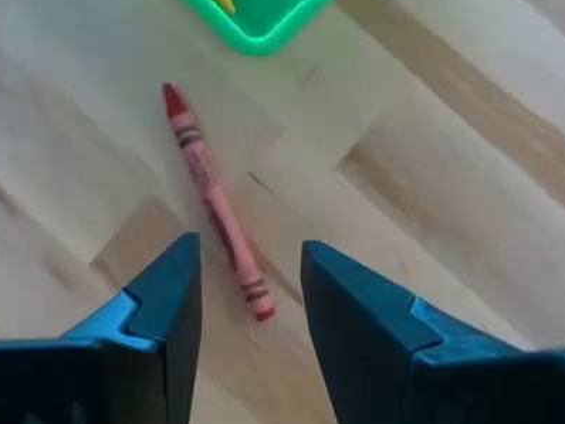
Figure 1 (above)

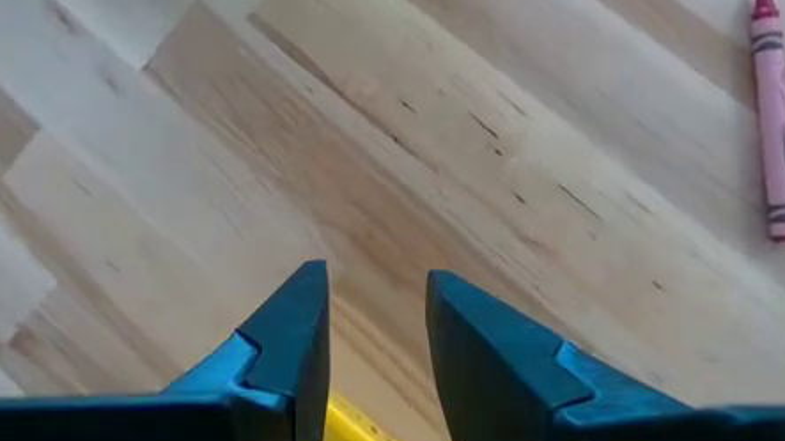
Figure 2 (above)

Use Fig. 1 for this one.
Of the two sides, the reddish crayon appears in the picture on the left.
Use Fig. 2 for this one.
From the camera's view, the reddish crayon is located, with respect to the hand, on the right.
